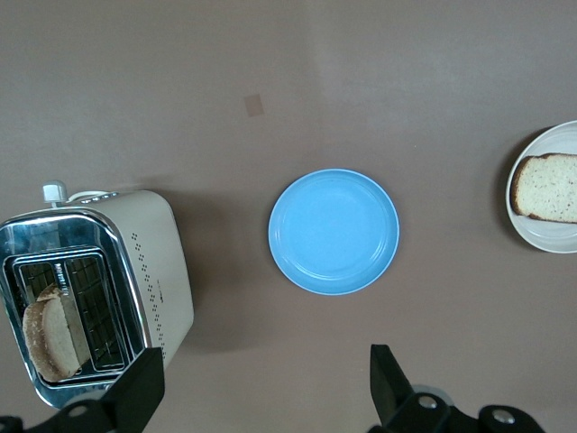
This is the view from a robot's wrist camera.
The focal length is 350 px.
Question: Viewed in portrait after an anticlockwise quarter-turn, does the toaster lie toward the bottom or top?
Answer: Bottom

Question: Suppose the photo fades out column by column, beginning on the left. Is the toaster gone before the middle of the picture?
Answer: Yes

